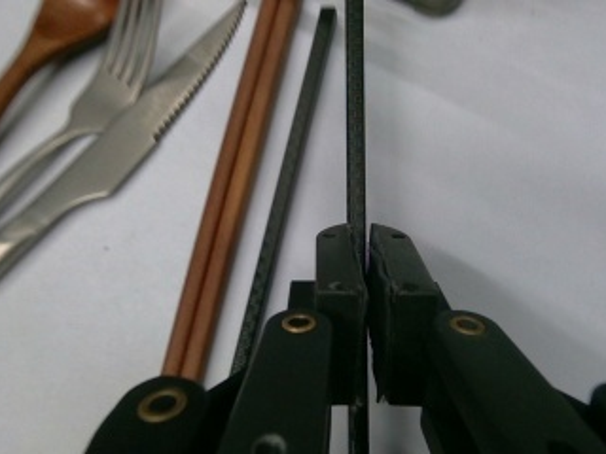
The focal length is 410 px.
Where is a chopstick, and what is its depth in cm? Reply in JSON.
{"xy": [249, 118], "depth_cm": 14.5}
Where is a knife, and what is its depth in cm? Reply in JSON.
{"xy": [110, 159], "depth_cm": 14.7}
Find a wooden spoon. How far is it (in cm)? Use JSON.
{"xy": [71, 23], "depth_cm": 16.0}
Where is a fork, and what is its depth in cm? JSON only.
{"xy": [110, 93], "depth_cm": 15.8}
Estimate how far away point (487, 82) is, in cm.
14.7
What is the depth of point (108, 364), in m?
0.123
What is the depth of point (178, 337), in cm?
12.2
